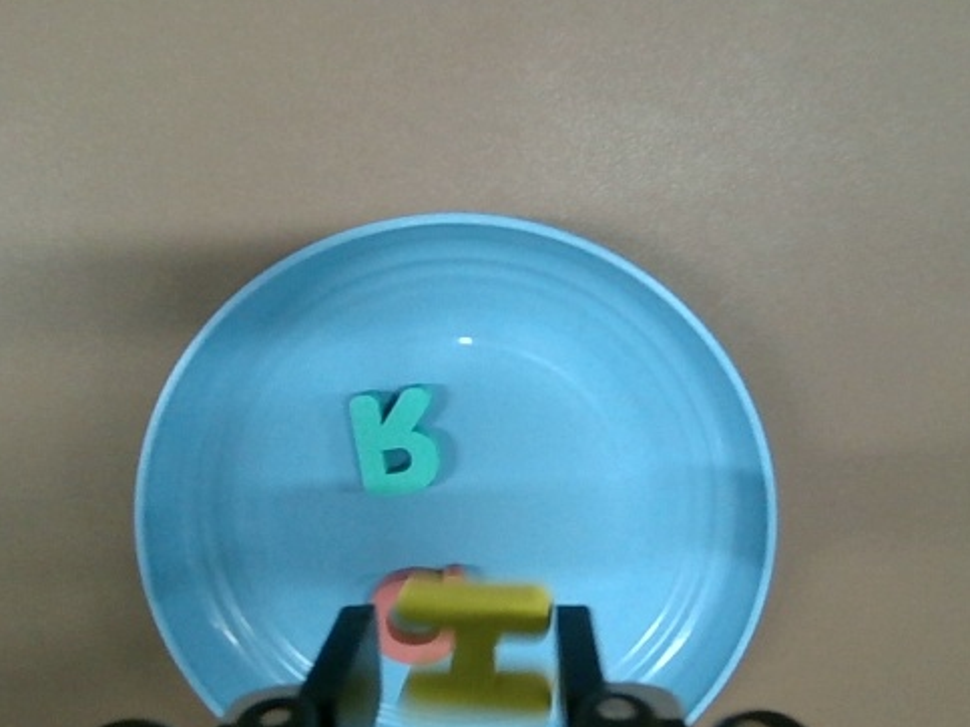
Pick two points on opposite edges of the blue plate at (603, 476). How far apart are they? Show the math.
Physical size: about 19.0 cm
Edge pixels: (141, 464), (770, 466)
Size in pixels = sqrt((770 - 141)^2 + (466 - 464)^2) = 629 px
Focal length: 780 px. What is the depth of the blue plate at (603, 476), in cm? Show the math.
Depth = focal length * physical size / size in pixels = 780 * 19.0 / 629 = 23.6 cm
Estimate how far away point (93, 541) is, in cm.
26.2
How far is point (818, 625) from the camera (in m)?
0.271
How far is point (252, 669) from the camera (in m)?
0.257
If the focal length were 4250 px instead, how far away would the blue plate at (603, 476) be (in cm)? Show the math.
Depth = focal length * physical size / size in pixels = 4250 * 19.0 / 629 = 128.4 cm
